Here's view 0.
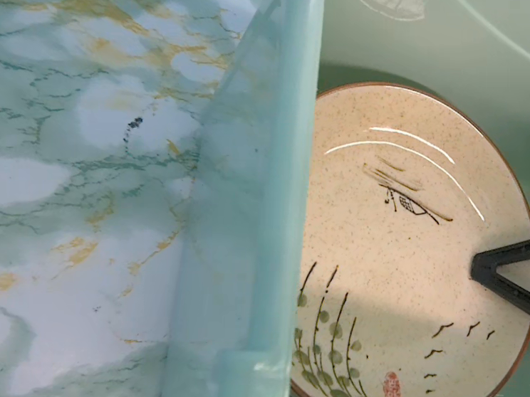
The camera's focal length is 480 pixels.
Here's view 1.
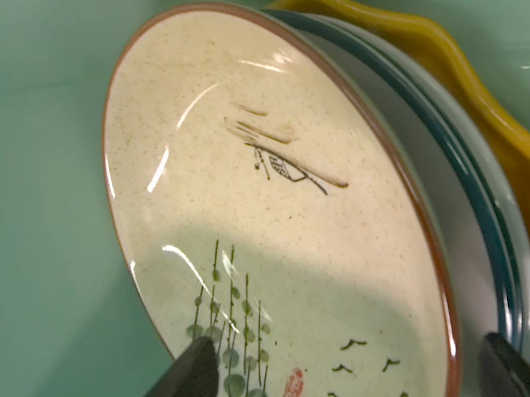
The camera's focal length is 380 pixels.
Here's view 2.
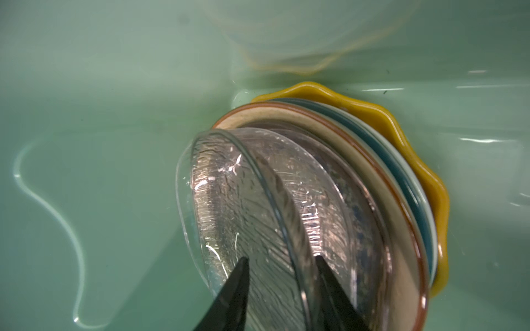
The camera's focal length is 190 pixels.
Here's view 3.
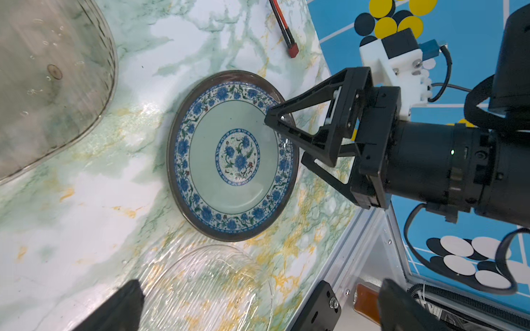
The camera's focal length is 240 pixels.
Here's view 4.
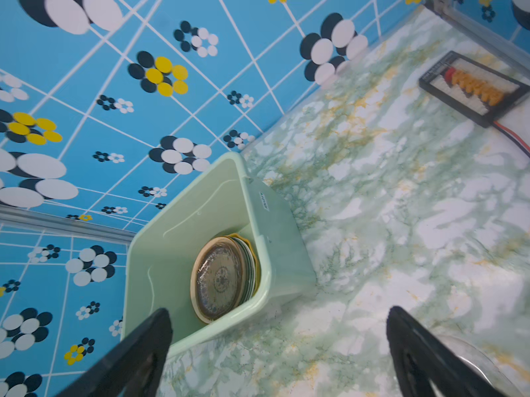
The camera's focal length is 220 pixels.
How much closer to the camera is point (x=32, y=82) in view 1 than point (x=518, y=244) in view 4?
93 mm.
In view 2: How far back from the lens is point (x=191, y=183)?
155 mm.
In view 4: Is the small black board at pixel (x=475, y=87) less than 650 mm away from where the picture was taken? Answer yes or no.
Yes.
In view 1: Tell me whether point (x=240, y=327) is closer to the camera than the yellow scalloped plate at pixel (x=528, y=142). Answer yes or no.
No.
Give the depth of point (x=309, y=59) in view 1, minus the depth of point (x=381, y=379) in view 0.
-146 mm.
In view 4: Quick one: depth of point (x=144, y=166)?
702 mm.
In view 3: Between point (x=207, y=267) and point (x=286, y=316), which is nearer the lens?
Point (x=207, y=267).
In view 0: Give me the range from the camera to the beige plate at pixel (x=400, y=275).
265 mm.
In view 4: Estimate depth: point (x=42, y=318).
680 mm.
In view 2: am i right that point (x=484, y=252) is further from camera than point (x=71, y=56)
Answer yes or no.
Yes.
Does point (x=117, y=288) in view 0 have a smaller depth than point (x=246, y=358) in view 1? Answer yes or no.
No.
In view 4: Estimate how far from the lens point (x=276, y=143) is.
610 mm.
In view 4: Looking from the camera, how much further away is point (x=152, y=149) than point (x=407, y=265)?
315 mm.
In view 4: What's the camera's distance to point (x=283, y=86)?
585 mm.
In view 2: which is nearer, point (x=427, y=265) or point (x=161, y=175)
Point (x=427, y=265).
